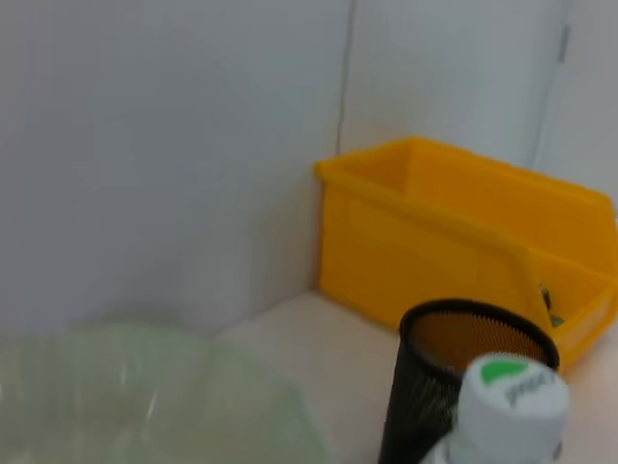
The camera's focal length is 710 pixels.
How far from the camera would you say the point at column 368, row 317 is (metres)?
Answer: 0.579 m
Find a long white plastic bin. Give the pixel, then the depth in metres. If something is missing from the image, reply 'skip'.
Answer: skip
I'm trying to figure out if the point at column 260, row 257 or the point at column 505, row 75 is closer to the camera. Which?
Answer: the point at column 260, row 257
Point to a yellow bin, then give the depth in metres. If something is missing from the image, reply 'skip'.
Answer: column 452, row 240, 0.491 m
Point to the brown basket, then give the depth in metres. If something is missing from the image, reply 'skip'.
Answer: skip
